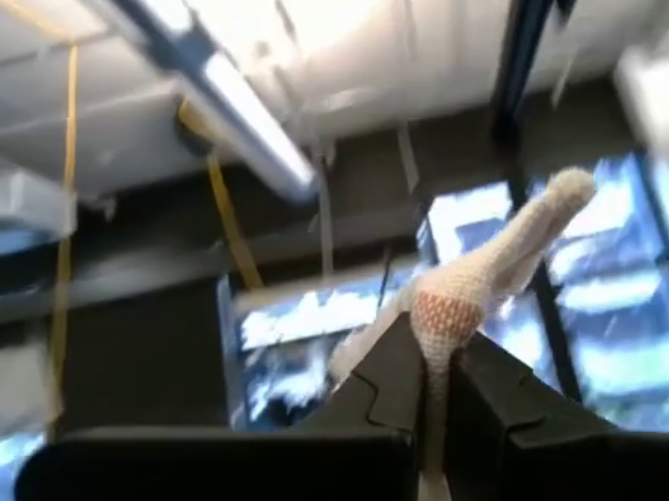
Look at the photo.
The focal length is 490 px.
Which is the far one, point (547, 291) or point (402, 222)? point (402, 222)
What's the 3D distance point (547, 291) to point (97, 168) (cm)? about 344 centimetres
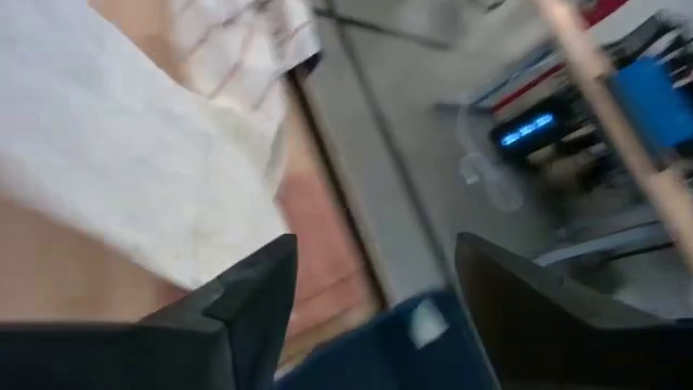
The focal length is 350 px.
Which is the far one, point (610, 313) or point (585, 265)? point (585, 265)
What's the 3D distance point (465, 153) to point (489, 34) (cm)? about 207 centimetres
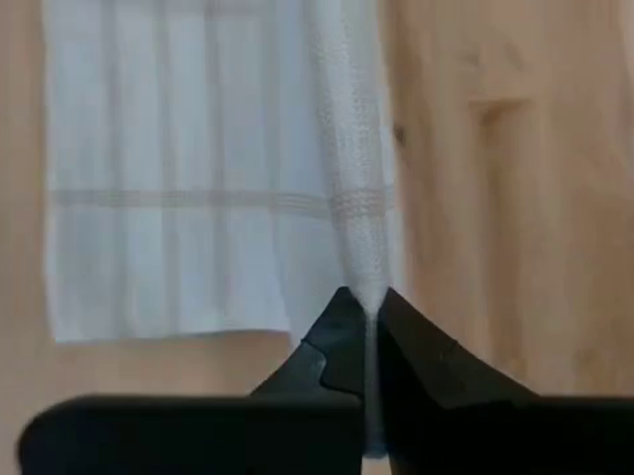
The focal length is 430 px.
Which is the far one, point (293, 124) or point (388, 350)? point (293, 124)
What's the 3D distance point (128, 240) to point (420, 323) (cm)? about 14 centimetres
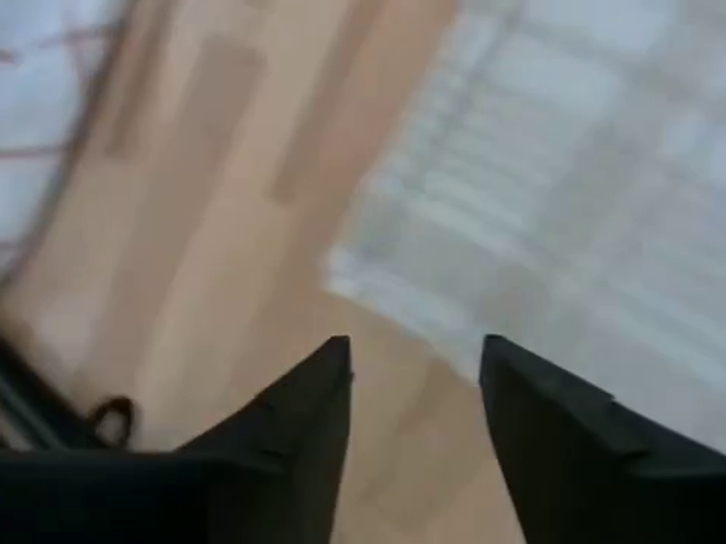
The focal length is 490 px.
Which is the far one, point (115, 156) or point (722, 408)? point (115, 156)
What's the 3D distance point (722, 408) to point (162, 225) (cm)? about 25 centimetres
